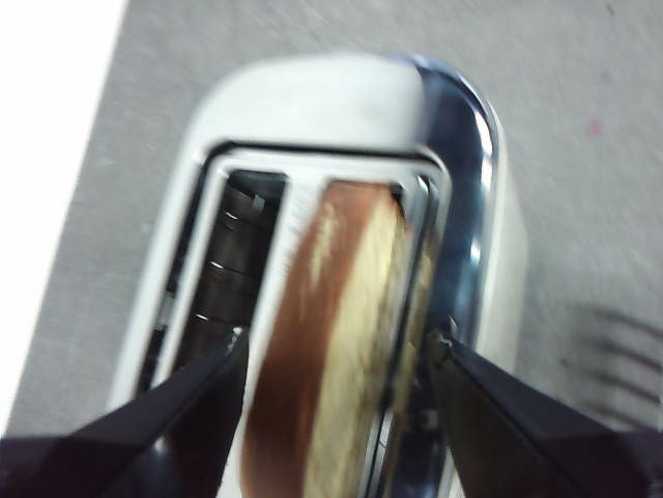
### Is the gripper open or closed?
The gripper is open, with its two fingers apart.

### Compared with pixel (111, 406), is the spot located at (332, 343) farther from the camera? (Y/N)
N.

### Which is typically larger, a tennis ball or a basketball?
A basketball is typically larger than a tennis ball.

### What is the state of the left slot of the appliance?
The left slot is empty.

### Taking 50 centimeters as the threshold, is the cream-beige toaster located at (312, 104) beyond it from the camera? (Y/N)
N.

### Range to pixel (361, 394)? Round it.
About 17 centimeters.

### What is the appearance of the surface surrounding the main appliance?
A plain grey surface.

